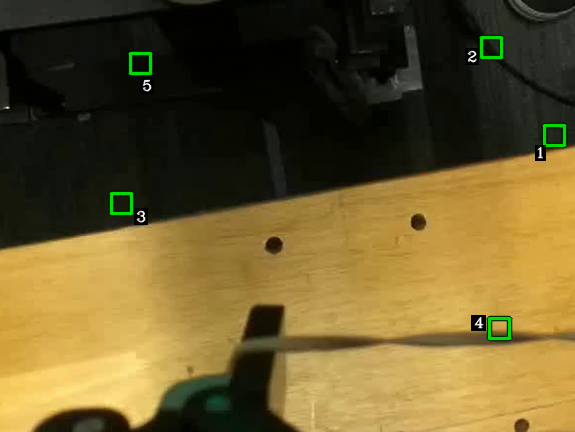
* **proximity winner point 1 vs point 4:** point 4
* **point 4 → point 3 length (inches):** 32.8
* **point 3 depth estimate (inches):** 44.8
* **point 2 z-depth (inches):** 44.8
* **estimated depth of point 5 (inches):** 43.1
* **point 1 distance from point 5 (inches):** 25.8
